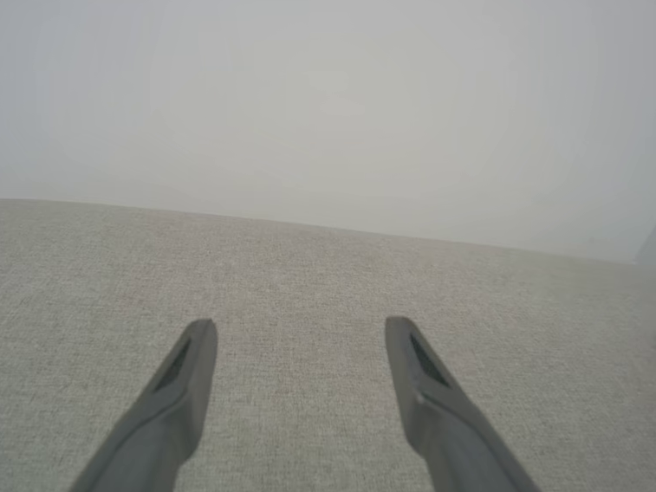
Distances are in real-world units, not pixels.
The segment joining the point at (603,421) and the point at (345,105) has a length of 45.9cm.
Seen from the camera, the point at (627,187) lies at a depth of 69.4cm.
The camera is separated from the point at (582,221) by 71.6cm.
The straight-line distance between the point at (263,201) and the point at (650,228) is 65.6cm.
In camera coordinates, the point at (399,197) has a depth of 65.4cm.
